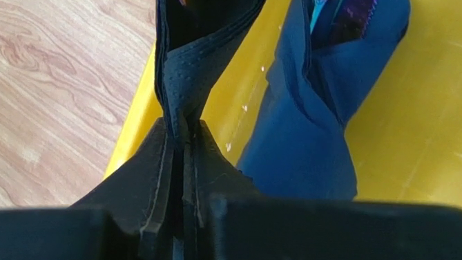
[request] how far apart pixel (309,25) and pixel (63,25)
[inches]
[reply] 7.7 inches
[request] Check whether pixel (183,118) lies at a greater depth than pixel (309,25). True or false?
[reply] False
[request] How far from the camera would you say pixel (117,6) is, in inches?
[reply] 12.3 inches
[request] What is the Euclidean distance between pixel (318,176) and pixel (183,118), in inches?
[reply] 5.0 inches
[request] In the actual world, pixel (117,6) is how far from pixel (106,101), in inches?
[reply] 2.8 inches
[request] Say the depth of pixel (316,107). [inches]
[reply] 8.7 inches
